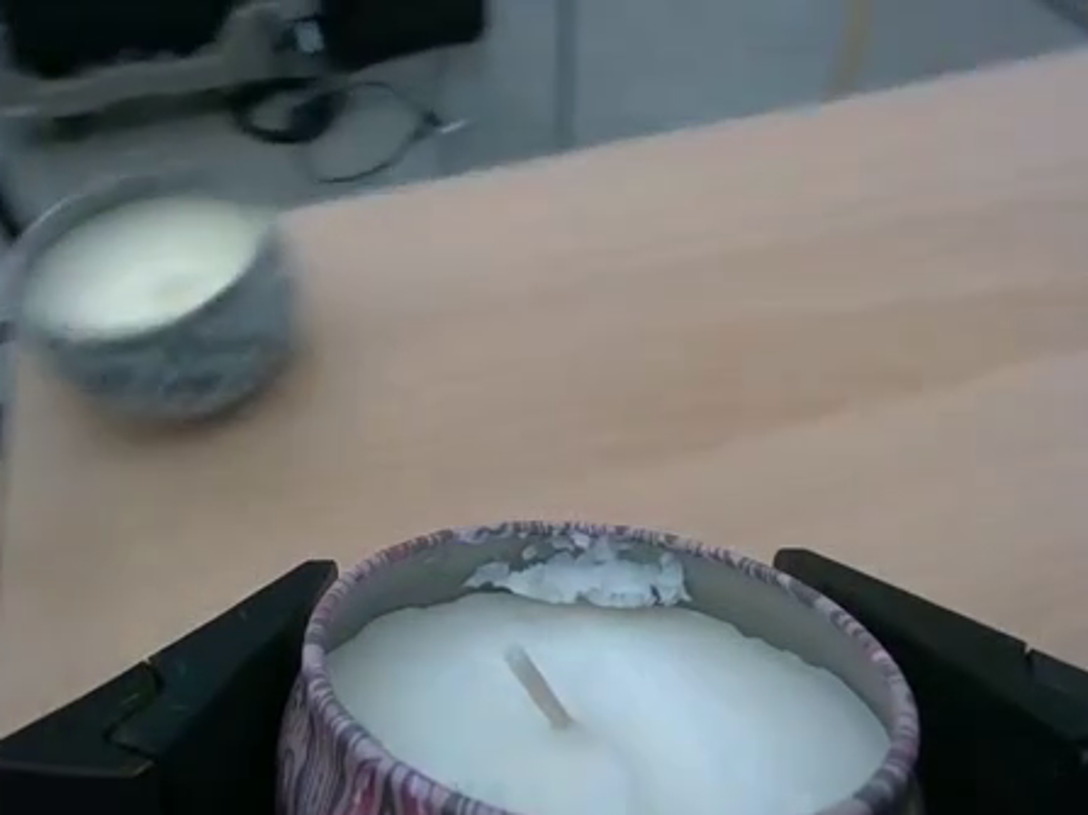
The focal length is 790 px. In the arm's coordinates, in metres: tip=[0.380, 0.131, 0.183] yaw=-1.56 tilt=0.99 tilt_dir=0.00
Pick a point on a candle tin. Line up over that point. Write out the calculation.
Candle tin: pixel (597, 694)
Spot straight below the gripper: (548, 583)
Error right in the picture ~ 0.003 m
Error up in the picture ~ -0.022 m
Picture right, in the arm's axes = (cos(yaw), sin(yaw)) = (cos(-1.56), sin(-1.56)) = (0.011, -1.000)
Picture up, in the arm's axes = (-sin(yaw), cos(yaw)) = (1.000, 0.011)
Move = error right * picture right + error up * picture up = 0.003 * (0.011, -1.000) + (-0.022) * (1.000, 0.011) = (-0.022, -0.003) m
Target = tip + move = (0.380, 0.131) + (-0.022, -0.003) = (0.358, 0.128) m
Distance to move = sqrt((-0.022)**2 + (-0.003)**2) = 0.022 m
Lined up before the move (within 0.02 m)? 0.022 >= 0.02, so no
